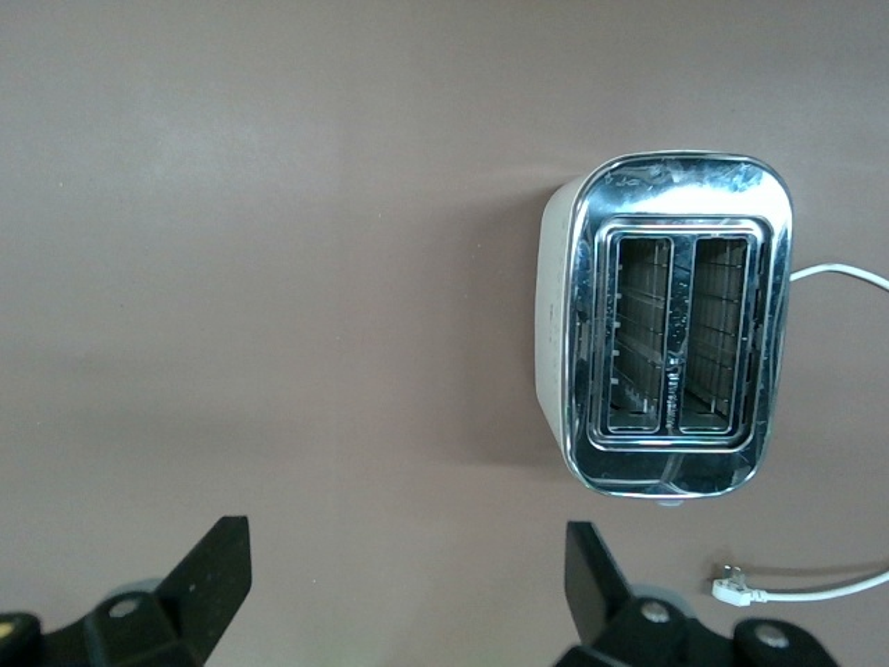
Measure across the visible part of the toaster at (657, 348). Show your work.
Physical span ≈ 24.5 cm
Edge pixels: (648, 497), (671, 152)
Span in pixels = sqrt((671 - 648)^2 + (497 - 152)^2) = 346 px
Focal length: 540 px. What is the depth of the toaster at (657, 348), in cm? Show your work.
Depth = focal length * physical span / span in pixels = 540 * 24.5 / 346 = 38.2 cm
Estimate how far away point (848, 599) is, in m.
0.61
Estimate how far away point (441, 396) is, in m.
0.58
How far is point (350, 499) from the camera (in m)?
0.60
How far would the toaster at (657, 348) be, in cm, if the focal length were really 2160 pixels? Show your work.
Depth = focal length * physical span / span in pixels = 2160 * 24.5 / 346 = 152.9 cm
